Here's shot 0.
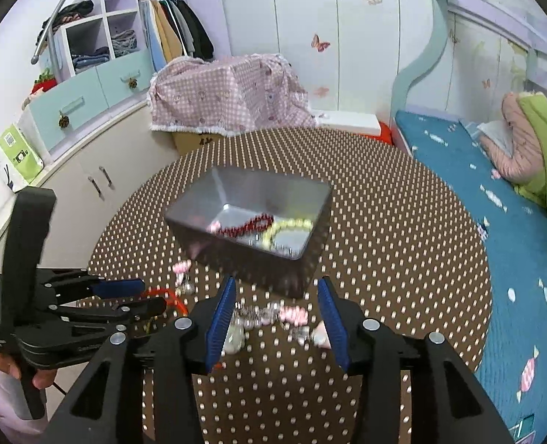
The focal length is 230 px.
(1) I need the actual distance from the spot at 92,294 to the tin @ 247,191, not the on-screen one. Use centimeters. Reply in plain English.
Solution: Between the spot at 92,294 and the tin @ 247,191, the distance is 20.5cm.
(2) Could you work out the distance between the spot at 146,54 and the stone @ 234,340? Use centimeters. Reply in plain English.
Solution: The distance of the spot at 146,54 from the stone @ 234,340 is about 138.0cm.
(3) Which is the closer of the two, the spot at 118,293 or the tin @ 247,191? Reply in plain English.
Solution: The spot at 118,293 and the tin @ 247,191 differ in depth, and the closer of them is the spot at 118,293.
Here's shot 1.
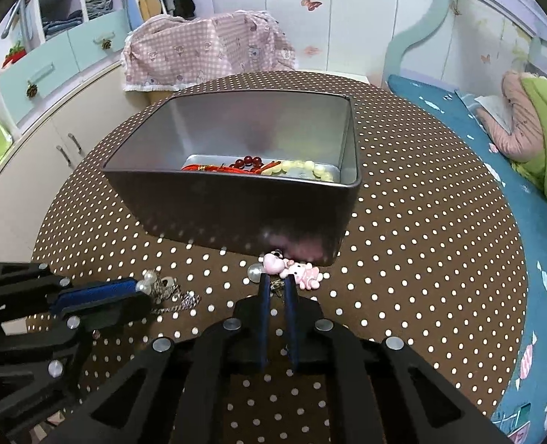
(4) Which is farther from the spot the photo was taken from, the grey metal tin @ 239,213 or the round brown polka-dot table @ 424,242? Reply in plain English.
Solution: Of the two, the grey metal tin @ 239,213 and the round brown polka-dot table @ 424,242, the farther is the round brown polka-dot table.
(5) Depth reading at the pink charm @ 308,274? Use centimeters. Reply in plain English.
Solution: Relative to the camera, the pink charm @ 308,274 sits at a depth of 13.0cm.
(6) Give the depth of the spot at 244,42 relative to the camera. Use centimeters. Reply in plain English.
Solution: The spot at 244,42 sits 83.1cm from the camera.
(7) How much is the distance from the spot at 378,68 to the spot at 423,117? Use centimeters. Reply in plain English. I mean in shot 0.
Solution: The distance from the spot at 378,68 to the spot at 423,117 is 44.1cm.
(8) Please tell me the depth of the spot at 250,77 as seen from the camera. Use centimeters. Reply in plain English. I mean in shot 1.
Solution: Measured from the camera, the spot at 250,77 is 34.9cm away.
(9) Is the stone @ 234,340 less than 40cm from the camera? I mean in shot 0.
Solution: Yes
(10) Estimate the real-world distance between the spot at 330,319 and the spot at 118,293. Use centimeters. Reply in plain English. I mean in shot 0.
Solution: As the crow flies, the spot at 330,319 to the spot at 118,293 is 20.3cm.
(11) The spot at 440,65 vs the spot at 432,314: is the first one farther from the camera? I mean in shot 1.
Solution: Yes
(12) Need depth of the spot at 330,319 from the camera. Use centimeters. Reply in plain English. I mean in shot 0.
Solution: The spot at 330,319 is at a depth of 8.9cm.
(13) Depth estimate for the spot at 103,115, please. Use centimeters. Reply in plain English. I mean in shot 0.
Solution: Seen from the camera, the spot at 103,115 lies at a depth of 75.8cm.
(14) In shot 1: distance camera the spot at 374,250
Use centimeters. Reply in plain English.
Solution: From where the picture was taken, the spot at 374,250 is about 14.1cm away.
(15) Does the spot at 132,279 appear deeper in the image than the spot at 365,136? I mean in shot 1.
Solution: No
